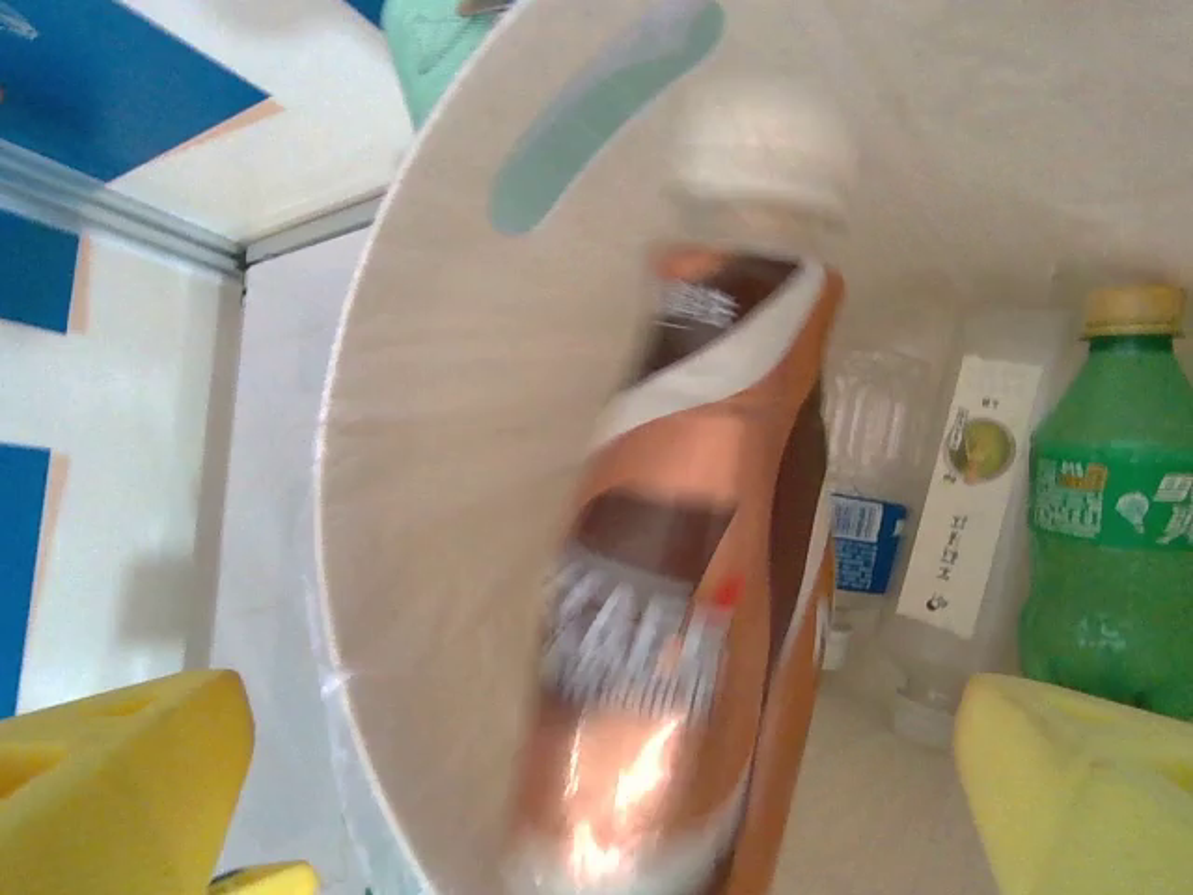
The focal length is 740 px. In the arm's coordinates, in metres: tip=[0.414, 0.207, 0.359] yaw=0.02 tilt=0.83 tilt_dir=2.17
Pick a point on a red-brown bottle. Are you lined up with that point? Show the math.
Red-brown bottle: at (690, 616)
Where the gripper would land, going straight down: (744, 675)
Error right in the image ~ -0.007 m
Error up in the image ~ 0.011 m
Image right, in the arm's axes = (cos(yaw), sin(yaw)) = (cos(0.02), sin(0.02)) = (1.000, 0.020)
Image up, in the arm's axes = (-sin(yaw), cos(yaw)) = (-0.020, 1.000)
Move = error right * image right + error up * image up = -0.007 * (1.000, 0.020) + 0.011 * (-0.020, 1.000) = (-0.007, 0.011) m
New position = tip + move = (0.414, 0.207) + (-0.007, 0.011) = (0.407, 0.218) m
Length of the move = sqrt((-0.007)**2 + 0.011**2) = 0.013 m
Lined up (within 0.02 m)? 0.013 < 0.02, so yes
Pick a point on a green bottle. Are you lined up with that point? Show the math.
Green bottle: at (1100, 504)
Where the gripper would land, going straight down: (744, 675)
Error right in the image ~ 0.070 m
Error up in the image ~ 0.048 m
Image right, in the arm's axes = (cos(yaw), sin(yaw)) = (cos(0.02), sin(0.02)) = (1.000, 0.020)
Image up, in the arm's axes = (-sin(yaw), cos(yaw)) = (-0.020, 1.000)
Move = error right * image right + error up * image up = 0.070 * (1.000, 0.020) + 0.048 * (-0.020, 1.000) = (0.069, 0.049) m
New position = tip + move = (0.414, 0.207) + (0.069, 0.049) = (0.483, 0.256) m
Length of the move = sqrt(0.069**2 + 0.049**2) = 0.085 m
Lined up (within 0.02 m)? 0.085 >= 0.02, so no
